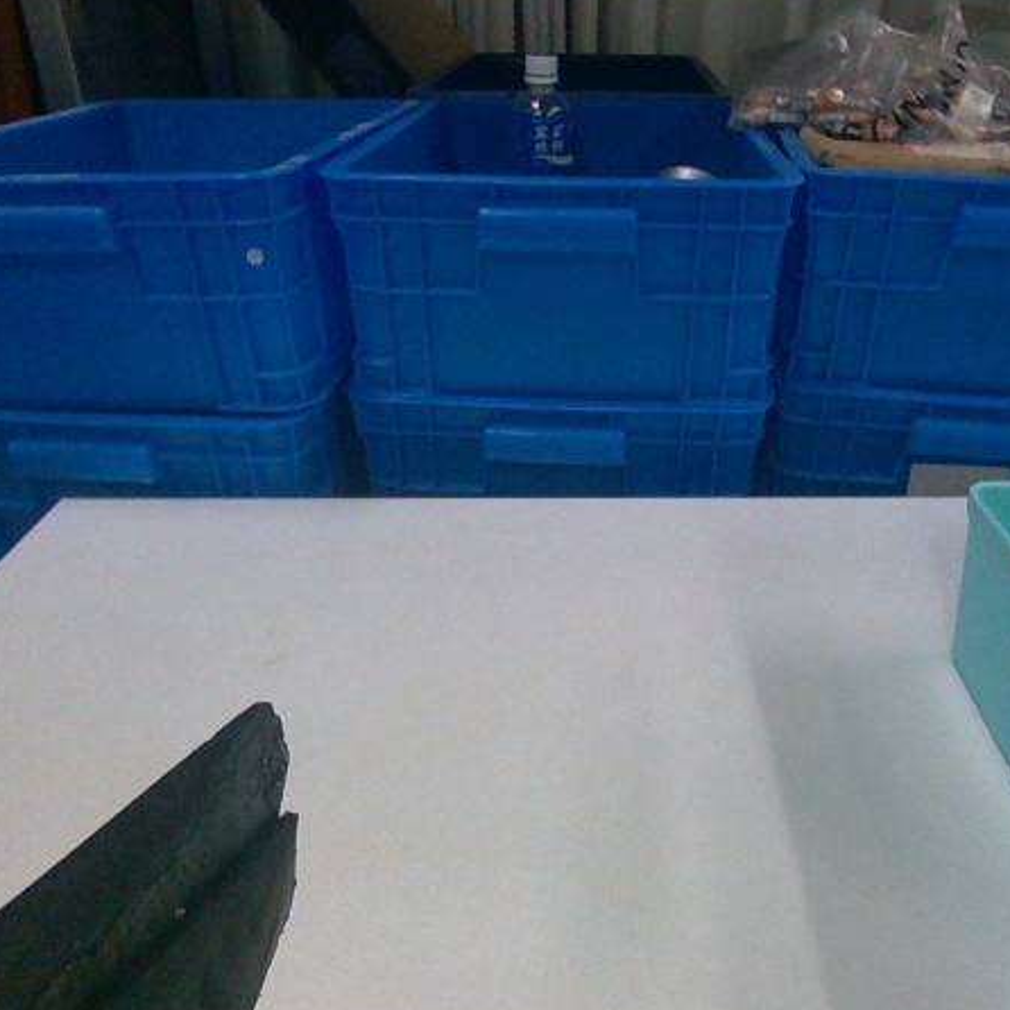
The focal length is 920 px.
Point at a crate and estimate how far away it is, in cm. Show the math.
Location: (614, 281)
Endpoints: (345, 249), (780, 249)
Apparent size = 780 - 345 = 435 px
True size ~ 29.0 cm
Distance = focal length * true size / apparent size = 920 * 29.0 / 435 = 61.3 cm
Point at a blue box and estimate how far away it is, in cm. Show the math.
Location: (426, 442)
Endpoints: (366, 440), (755, 453)
Apparent size = sqrt((755 - 366)**2 + (453 - 440)**2) = 389 px
True size ~ 29.2 cm
Distance = focal length * true size / apparent size = 920 * 29.2 / 389 = 69.1 cm
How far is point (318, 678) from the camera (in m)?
0.484
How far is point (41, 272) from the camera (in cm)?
57.9
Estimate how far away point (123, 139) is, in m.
0.888
